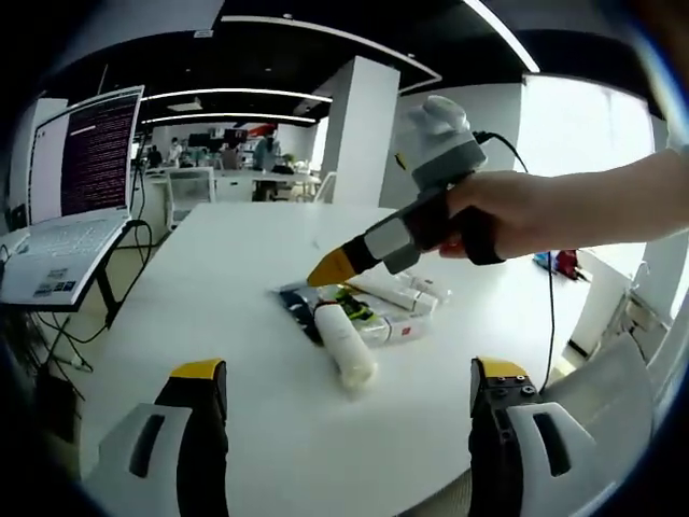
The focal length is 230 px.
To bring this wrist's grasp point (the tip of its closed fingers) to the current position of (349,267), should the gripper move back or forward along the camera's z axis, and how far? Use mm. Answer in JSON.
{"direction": "forward", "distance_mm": 52}

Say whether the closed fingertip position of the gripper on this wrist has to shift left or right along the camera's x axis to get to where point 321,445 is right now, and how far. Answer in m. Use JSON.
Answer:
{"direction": "left", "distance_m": 0.024}

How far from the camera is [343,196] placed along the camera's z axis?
3012 mm

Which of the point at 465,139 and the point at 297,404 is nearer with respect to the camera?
the point at 465,139

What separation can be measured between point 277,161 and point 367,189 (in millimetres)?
1720

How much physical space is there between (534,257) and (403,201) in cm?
279.3

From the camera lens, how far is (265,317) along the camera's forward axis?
1.070 feet

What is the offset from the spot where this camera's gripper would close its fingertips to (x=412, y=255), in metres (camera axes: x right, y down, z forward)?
(0.052, -0.052, 0.047)

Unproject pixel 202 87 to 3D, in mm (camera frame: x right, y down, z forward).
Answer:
(-3068, -3566, 2999)

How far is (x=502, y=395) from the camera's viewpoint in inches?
2.54

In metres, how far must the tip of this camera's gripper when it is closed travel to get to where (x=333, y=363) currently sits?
0.17

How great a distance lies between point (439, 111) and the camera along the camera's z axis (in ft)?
0.45

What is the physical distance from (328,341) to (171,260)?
432mm

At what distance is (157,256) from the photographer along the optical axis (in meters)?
0.41

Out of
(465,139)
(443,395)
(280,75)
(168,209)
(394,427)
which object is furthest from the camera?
(280,75)

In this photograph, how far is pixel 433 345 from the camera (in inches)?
12.59

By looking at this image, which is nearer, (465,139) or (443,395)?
(465,139)

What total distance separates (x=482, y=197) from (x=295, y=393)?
0.26 m

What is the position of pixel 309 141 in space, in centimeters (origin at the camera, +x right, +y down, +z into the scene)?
(-115.1, -336.8, 593.4)

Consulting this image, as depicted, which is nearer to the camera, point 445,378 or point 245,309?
point 445,378

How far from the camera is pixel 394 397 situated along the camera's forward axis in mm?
227

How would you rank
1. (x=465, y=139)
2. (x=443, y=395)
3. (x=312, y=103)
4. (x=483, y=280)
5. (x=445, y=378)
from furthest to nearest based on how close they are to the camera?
(x=312, y=103) > (x=483, y=280) > (x=445, y=378) > (x=443, y=395) > (x=465, y=139)

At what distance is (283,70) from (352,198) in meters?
2.93

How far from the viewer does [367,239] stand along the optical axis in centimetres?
16.6

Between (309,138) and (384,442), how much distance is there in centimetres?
693.4

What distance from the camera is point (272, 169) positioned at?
308.5cm

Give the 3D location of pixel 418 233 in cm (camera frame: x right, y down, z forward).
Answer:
(5.0, -1.8, 15.9)
